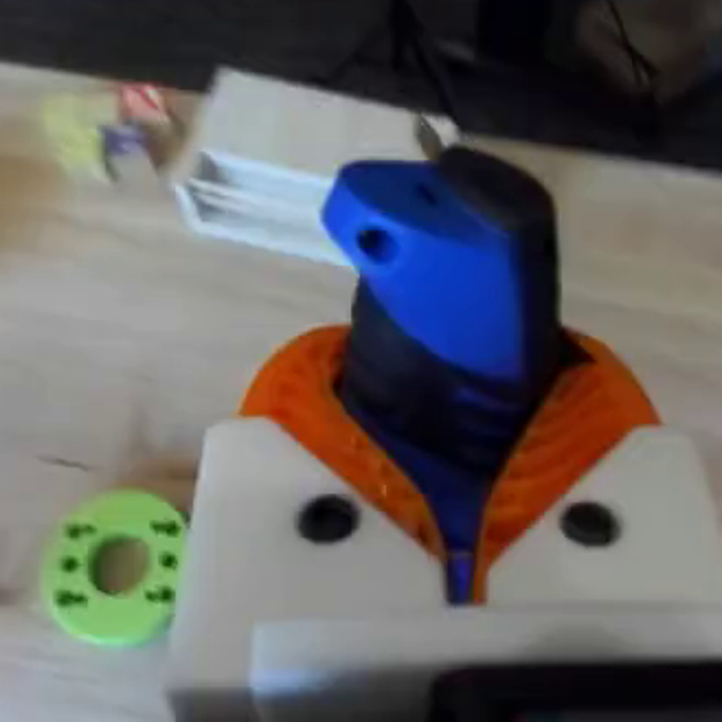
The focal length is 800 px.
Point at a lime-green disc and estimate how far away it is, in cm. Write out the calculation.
Location: (110, 619)
Endpoints: (98, 644), (125, 491)
Span in the image = sqrt((125 - 98)**2 + (644 - 491)**2) = 155 px
True span ~ 9.1 cm
Depth = focal length * true span / span in the image = 800 * 9.1 / 155 = 47.0 cm
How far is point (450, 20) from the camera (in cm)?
212.2
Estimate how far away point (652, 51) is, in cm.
196.6
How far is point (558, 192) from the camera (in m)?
0.684
